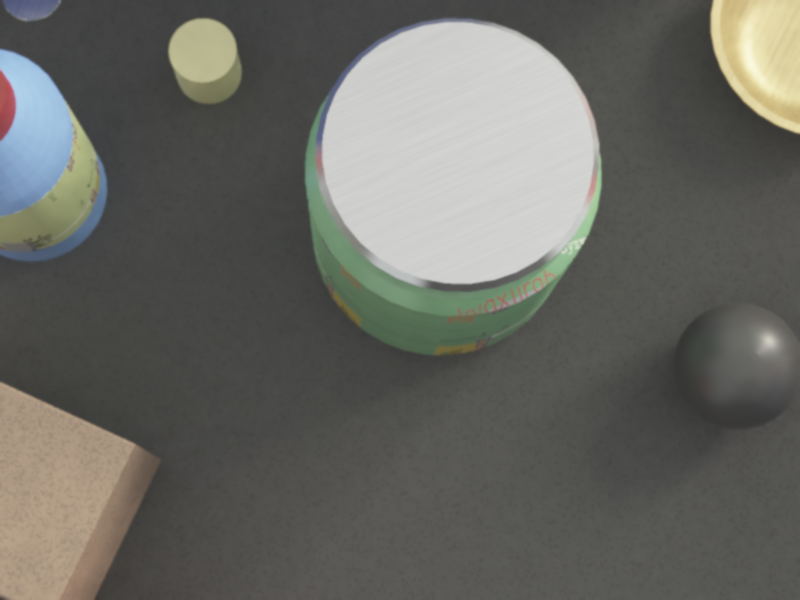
If I drew a straight line from the cylinder at (205,61) to the jar at (450,184), how long would it be?

Roughly 13.0 cm

What distance is pixel (432,335) from the camera at?

Roughly 45.6 cm

what depth is the cylinder at (205,61) at

Roughly 49.5 cm

